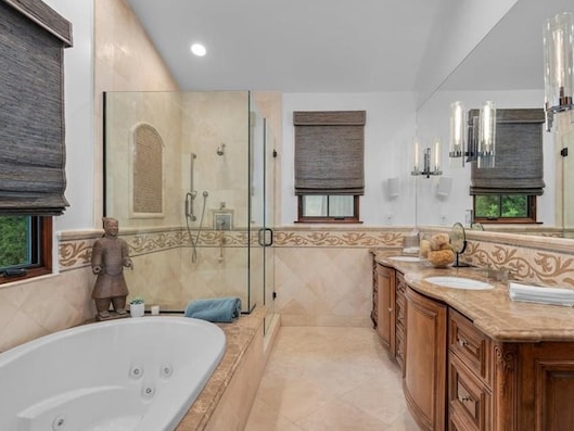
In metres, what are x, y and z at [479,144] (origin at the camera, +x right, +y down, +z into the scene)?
(1.41, -0.52, 2.12)

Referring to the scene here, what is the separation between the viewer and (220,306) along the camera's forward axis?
2080 millimetres

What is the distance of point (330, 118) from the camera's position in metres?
3.44

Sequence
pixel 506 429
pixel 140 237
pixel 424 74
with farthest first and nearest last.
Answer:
pixel 424 74 > pixel 140 237 > pixel 506 429

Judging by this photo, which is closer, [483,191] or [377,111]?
[483,191]

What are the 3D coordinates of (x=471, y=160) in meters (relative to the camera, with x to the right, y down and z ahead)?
(1.42, -0.42, 2.22)

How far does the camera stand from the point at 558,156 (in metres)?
1.47

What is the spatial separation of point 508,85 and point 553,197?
0.76 meters

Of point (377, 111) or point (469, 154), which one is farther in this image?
point (377, 111)

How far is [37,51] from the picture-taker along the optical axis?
68.3 inches

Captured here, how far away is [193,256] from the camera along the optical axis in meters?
2.77

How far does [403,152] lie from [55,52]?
10.1 feet

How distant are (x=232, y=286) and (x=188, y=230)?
0.67m

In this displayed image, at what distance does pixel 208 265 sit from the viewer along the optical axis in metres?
2.72

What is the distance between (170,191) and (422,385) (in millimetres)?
2425

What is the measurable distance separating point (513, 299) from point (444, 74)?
2.29 meters

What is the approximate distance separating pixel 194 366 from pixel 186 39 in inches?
116

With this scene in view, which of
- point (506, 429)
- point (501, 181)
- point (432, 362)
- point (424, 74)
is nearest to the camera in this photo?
point (506, 429)

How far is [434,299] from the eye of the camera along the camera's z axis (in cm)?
145

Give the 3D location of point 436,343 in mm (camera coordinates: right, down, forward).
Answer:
(741, 632, 1426)

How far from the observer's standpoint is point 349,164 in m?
3.43

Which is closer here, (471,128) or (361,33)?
(471,128)

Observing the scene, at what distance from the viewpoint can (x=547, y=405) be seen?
0.91 metres
